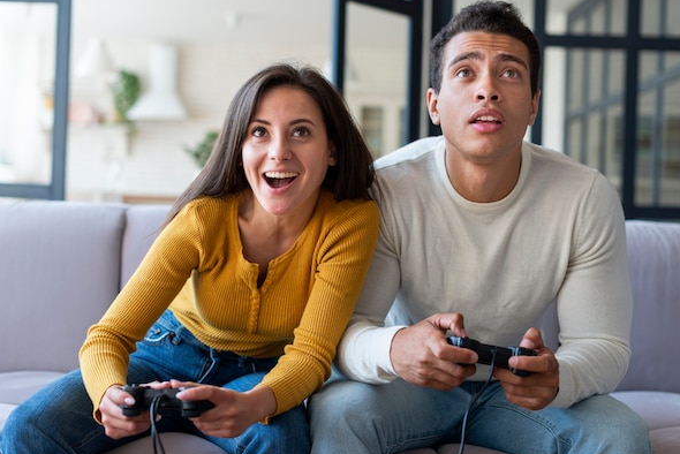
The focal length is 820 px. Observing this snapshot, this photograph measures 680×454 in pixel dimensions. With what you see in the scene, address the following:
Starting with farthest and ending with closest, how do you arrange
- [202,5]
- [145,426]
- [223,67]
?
1. [223,67]
2. [202,5]
3. [145,426]

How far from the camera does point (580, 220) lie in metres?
1.69

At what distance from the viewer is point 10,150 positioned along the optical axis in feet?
23.1

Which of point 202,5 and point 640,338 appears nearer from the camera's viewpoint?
point 640,338

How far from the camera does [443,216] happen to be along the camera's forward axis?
174cm

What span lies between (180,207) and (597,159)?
5.80 meters

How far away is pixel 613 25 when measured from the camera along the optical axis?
5052 millimetres

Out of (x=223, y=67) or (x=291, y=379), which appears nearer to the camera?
(x=291, y=379)

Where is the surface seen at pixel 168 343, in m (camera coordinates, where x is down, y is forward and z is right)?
(0.25, 1.73, -0.36)

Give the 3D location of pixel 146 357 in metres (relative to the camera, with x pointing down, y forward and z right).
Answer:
(0.28, 1.73, -0.41)

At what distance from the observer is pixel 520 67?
1692 mm

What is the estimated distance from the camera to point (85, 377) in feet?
4.83

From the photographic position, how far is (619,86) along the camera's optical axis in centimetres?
561

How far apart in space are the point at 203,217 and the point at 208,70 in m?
8.76

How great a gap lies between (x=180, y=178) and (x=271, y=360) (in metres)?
8.62

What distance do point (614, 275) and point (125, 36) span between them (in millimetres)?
9142

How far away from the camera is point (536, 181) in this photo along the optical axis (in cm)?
176

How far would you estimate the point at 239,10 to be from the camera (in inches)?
332

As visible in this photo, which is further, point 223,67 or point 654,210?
point 223,67

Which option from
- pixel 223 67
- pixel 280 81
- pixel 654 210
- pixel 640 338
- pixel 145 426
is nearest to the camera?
pixel 145 426

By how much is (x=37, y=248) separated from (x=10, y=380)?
1.26ft

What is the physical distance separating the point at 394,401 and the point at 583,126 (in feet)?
19.6

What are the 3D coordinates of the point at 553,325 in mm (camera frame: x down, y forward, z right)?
(268, 2218, 580)
